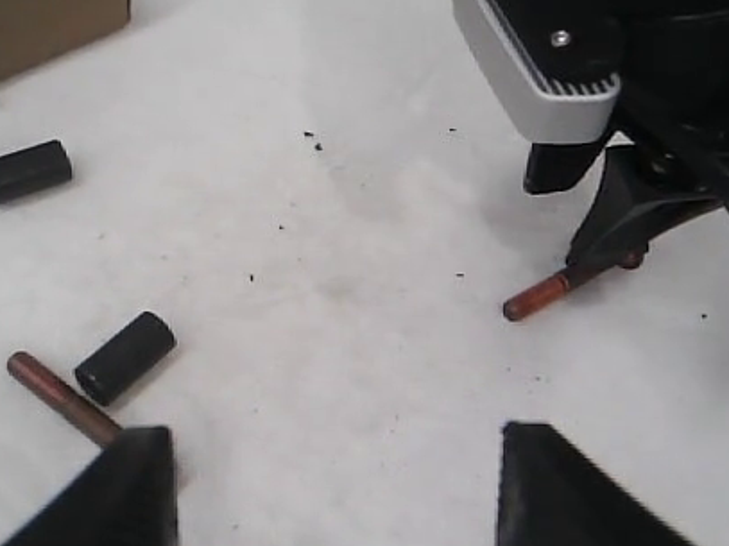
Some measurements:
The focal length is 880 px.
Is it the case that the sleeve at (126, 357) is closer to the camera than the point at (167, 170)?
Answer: yes
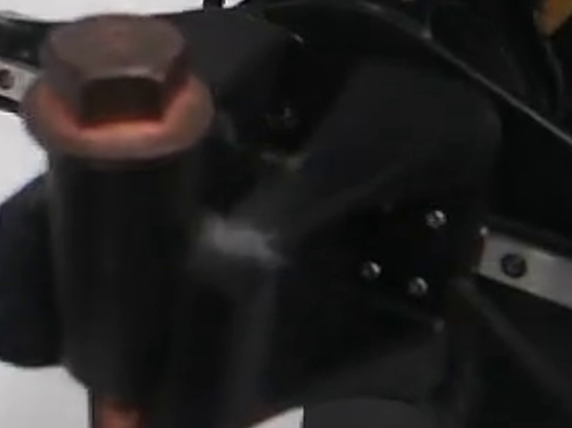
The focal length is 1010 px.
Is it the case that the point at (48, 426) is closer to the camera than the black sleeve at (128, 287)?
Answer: no
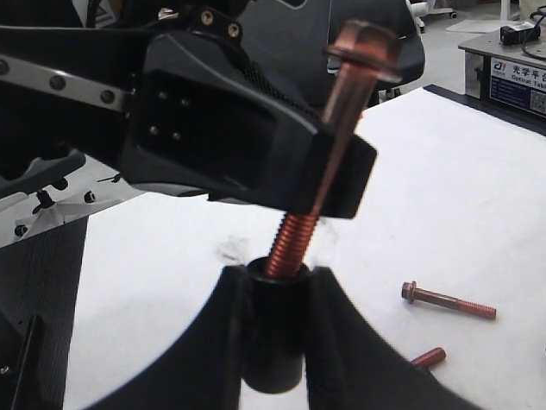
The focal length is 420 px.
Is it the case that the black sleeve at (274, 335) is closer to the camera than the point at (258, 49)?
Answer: yes
